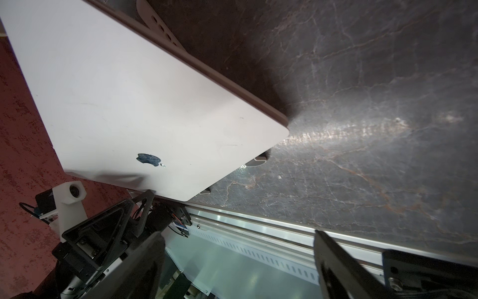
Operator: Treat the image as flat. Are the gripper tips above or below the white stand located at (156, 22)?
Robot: Below.
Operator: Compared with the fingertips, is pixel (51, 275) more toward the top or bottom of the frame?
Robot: Bottom.
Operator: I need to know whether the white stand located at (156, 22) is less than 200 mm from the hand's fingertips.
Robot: No.
